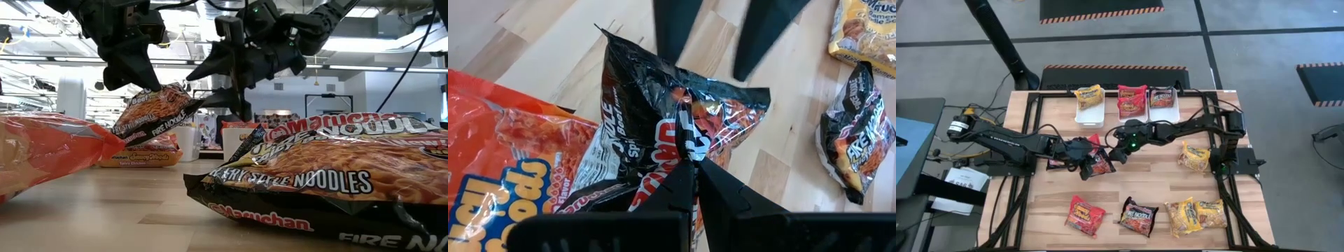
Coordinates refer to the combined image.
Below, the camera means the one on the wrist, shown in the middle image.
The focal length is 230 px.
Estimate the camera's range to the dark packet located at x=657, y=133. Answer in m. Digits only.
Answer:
0.102
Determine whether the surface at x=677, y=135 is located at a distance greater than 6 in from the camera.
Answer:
No
